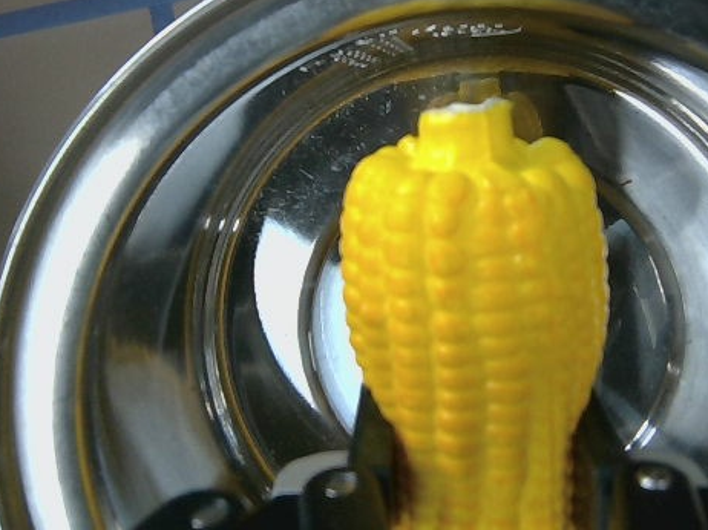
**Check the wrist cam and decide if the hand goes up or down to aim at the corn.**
up

